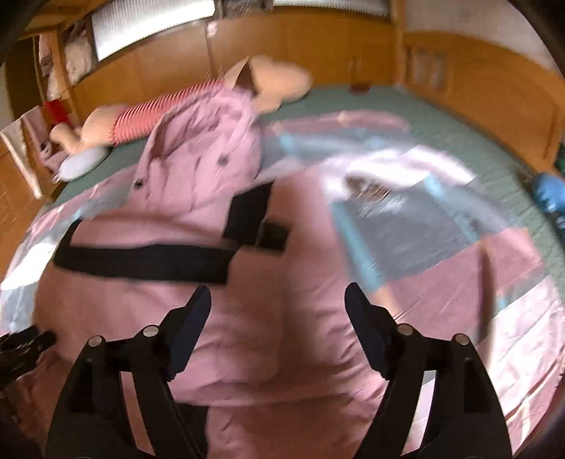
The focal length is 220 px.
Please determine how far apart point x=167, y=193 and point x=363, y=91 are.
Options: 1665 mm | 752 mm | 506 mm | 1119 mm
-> 1119 mm
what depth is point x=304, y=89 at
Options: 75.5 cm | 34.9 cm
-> 75.5 cm
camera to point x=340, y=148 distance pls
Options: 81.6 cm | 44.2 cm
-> 44.2 cm
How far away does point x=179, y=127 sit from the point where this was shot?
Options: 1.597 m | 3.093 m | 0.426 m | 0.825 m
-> 0.426 m
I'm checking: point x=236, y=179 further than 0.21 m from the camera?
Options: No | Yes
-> Yes
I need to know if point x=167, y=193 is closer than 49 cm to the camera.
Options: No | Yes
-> Yes
